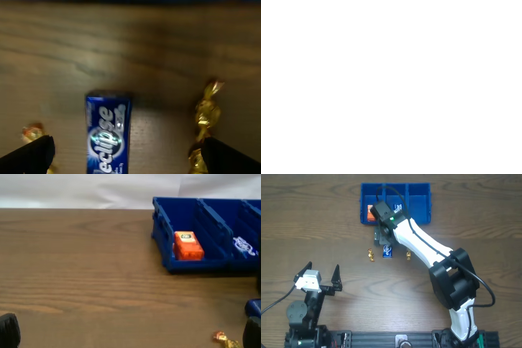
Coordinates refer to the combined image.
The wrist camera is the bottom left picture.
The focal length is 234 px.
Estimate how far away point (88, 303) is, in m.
0.335
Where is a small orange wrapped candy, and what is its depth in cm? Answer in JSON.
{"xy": [187, 247], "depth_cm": 39.5}
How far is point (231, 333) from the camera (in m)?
0.304
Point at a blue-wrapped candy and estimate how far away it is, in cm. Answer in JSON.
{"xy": [244, 247], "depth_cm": 43.6}
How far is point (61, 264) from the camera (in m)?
0.411
